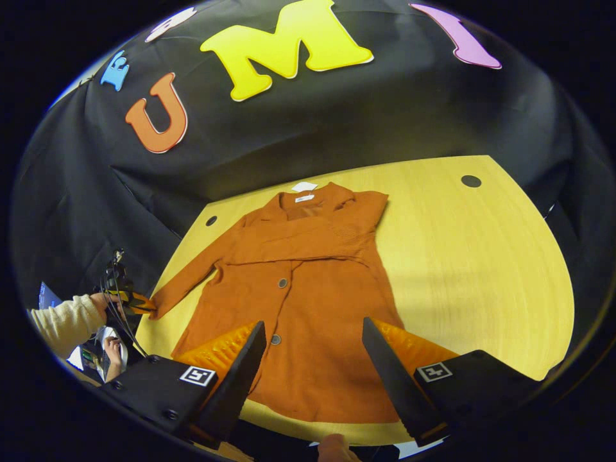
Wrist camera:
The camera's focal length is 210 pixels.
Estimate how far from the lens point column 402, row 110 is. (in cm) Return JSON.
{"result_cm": 39.9}
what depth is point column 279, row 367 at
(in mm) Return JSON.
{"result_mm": 259}
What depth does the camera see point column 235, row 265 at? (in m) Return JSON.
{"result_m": 0.485}
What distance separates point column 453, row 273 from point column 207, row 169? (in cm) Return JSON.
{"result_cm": 78.7}
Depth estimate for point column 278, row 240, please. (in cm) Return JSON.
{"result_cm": 47.2}
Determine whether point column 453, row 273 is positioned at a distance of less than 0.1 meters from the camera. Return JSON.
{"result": false}
